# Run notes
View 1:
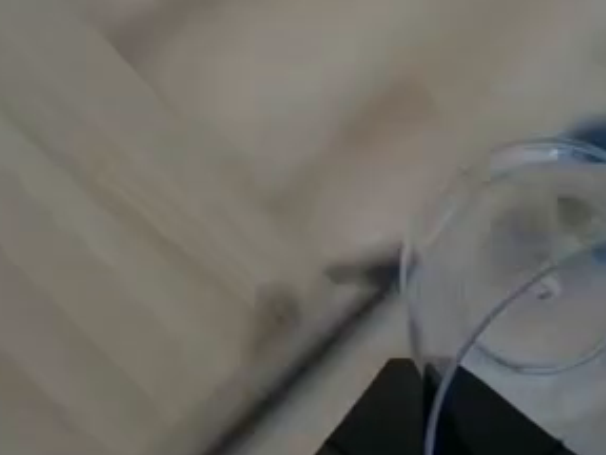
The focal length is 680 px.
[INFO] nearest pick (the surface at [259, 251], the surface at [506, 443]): the surface at [506, 443]
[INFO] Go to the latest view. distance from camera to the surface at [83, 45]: 392 millimetres
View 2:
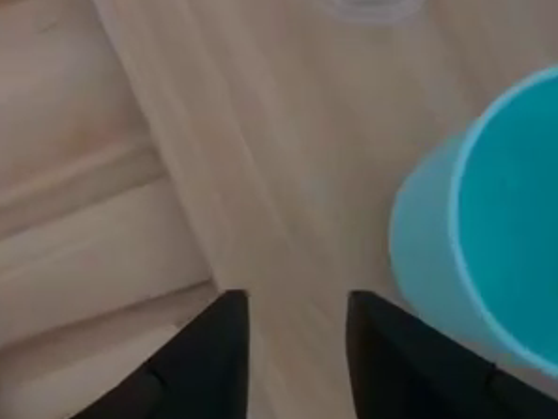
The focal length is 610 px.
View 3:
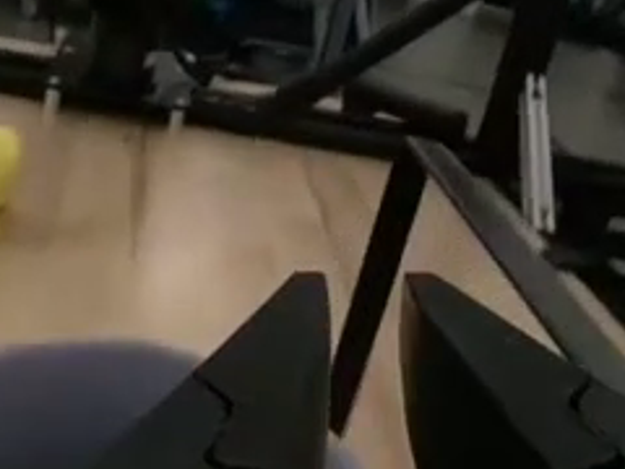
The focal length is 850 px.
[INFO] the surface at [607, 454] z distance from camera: 63 millimetres
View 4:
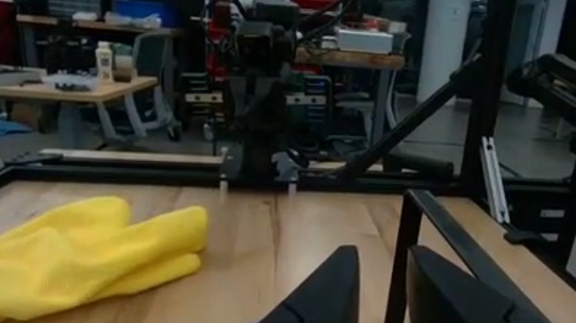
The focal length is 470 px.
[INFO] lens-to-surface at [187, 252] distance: 507 millimetres
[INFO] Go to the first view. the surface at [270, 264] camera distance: 394 millimetres
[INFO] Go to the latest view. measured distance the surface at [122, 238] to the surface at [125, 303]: 63 millimetres
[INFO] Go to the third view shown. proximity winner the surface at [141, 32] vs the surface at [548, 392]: the surface at [548, 392]
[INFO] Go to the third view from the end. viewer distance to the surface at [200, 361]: 76 millimetres
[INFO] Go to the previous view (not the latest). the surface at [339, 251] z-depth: 596 millimetres
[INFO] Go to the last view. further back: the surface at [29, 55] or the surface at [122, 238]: the surface at [29, 55]
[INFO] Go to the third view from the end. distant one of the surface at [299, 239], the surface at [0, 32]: the surface at [0, 32]
